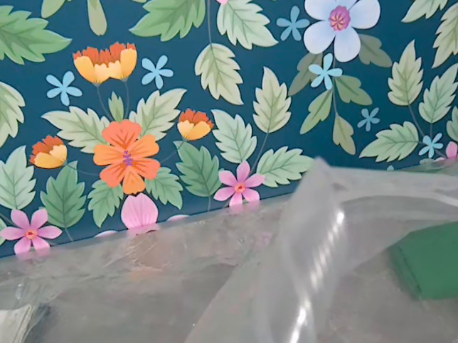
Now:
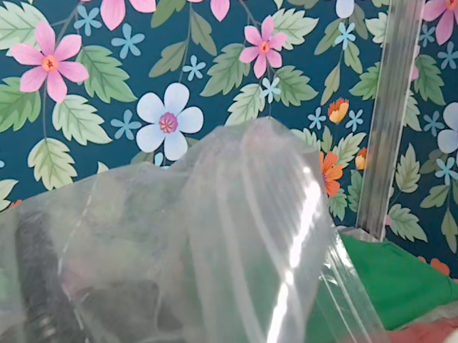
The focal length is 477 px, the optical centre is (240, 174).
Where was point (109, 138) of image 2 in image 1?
[274, 40]
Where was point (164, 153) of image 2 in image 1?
[334, 54]
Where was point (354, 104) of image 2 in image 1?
out of view
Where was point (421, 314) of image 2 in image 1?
out of view
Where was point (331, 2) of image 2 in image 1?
out of view
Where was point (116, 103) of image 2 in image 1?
out of view
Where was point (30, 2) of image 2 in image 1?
out of view
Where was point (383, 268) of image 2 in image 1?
out of view
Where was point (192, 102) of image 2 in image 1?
out of view
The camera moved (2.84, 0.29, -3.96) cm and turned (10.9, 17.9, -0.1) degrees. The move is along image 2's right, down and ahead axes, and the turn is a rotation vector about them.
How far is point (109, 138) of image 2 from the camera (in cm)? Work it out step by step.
Match in image 1: (274, 40)
Lens distortion: small, but non-square pixels can throw off triangulation
Depth ≈ 53.4 cm
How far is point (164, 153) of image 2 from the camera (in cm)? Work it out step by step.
Match in image 1: (334, 54)
Lens distortion: small, but non-square pixels can throw off triangulation
Depth ≈ 57.0 cm
